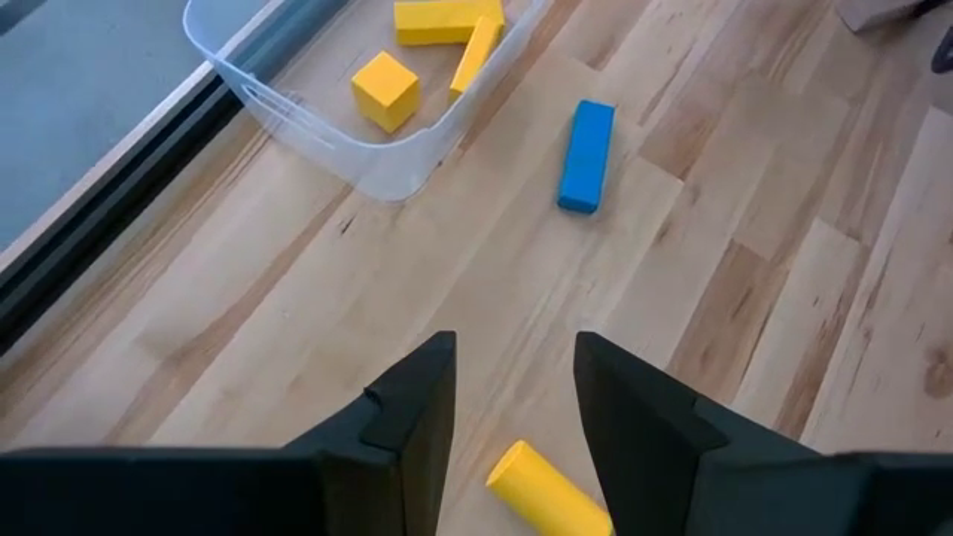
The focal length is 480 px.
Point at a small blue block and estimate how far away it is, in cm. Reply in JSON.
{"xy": [587, 154], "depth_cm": 31.0}
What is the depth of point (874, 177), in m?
0.34
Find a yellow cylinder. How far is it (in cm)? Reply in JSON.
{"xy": [527, 483], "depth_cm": 23.9}
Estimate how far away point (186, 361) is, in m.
0.27
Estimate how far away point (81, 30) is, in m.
1.36
